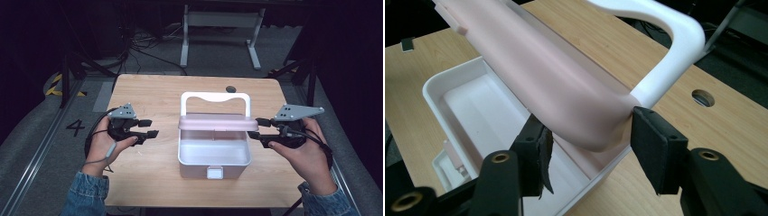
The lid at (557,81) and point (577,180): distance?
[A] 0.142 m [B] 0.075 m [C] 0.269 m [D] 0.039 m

A

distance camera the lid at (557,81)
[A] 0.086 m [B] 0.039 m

A

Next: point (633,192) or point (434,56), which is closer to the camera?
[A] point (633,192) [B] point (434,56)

A

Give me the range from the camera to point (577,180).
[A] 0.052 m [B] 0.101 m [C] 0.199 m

C

